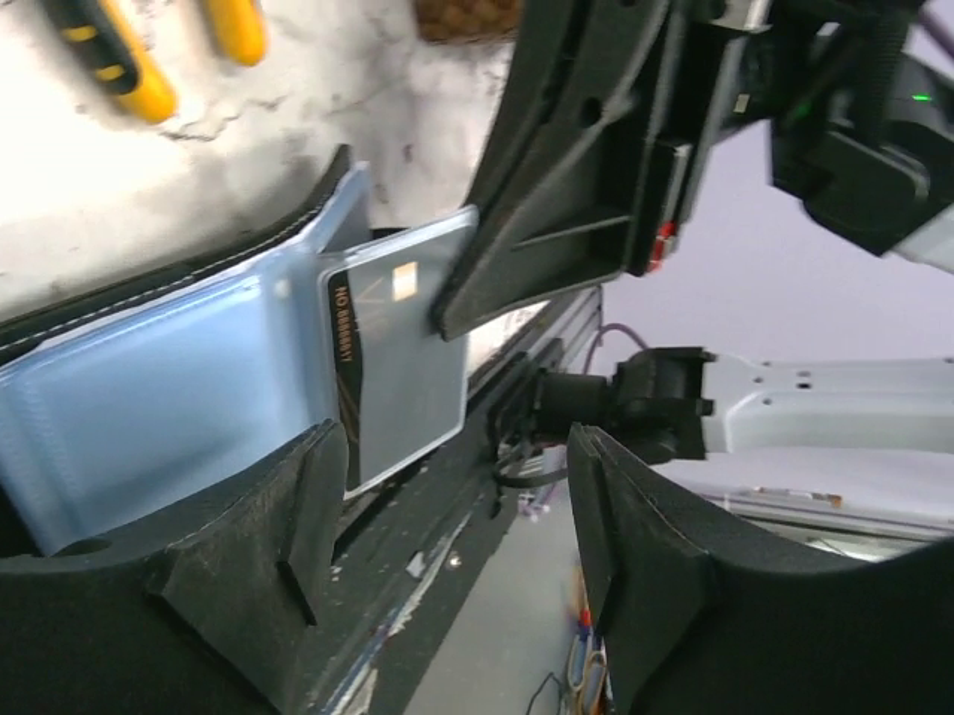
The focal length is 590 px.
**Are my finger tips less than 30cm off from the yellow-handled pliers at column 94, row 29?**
Yes

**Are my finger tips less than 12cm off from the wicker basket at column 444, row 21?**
No

